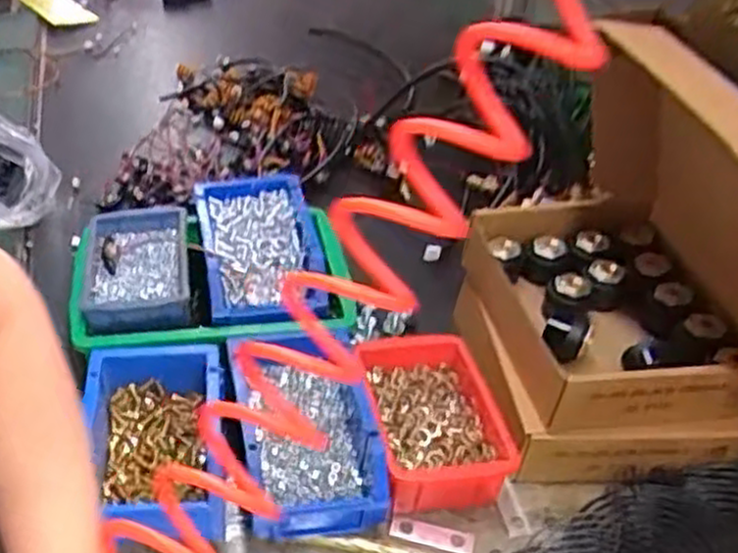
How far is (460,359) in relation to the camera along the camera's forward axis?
2.211ft

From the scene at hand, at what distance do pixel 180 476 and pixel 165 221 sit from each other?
1.261 feet

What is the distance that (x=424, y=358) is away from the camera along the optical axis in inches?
26.60

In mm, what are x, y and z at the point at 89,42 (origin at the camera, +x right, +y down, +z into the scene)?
(-462, -388, 1236)

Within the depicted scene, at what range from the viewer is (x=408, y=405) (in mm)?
642

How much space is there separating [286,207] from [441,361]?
0.658ft

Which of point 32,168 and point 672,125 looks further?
point 32,168

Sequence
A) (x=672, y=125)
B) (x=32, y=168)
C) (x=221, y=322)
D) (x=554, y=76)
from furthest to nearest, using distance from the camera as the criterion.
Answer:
1. (x=554, y=76)
2. (x=32, y=168)
3. (x=221, y=322)
4. (x=672, y=125)

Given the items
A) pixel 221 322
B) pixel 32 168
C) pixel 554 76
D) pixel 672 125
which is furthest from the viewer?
pixel 554 76

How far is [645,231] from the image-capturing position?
0.78m

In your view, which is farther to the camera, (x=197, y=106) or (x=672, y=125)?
(x=197, y=106)

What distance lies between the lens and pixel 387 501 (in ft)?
1.78

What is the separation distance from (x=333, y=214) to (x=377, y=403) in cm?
21.0

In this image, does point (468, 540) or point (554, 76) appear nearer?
point (468, 540)

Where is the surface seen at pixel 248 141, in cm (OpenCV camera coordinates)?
(-15.1, -16.6, 94.6)

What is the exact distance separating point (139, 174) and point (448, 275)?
38.9 centimetres

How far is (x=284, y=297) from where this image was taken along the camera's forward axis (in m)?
0.66

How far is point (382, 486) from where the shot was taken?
0.55m

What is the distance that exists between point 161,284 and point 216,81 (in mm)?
513

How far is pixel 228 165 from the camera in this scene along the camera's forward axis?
0.91m

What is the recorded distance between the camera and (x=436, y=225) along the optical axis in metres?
0.45

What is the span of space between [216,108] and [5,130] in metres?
0.32

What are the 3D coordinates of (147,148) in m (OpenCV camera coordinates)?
(-0.276, -0.160, 0.931)
